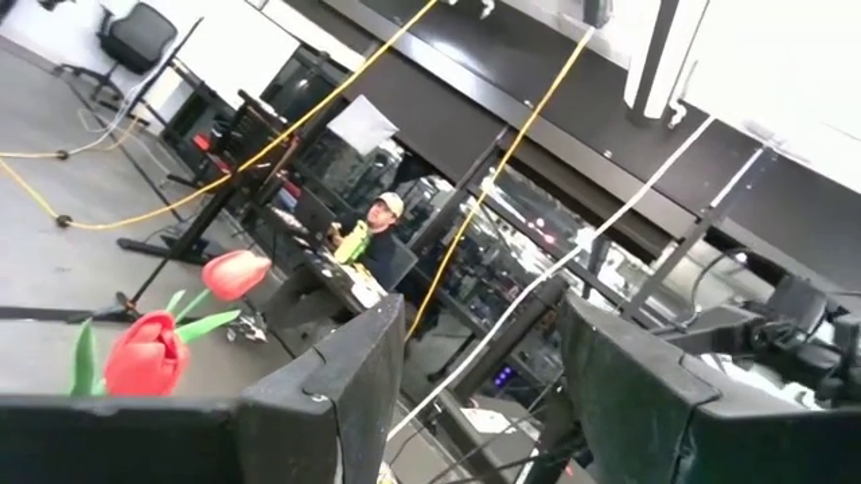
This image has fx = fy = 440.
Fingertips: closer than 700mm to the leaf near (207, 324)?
Yes.
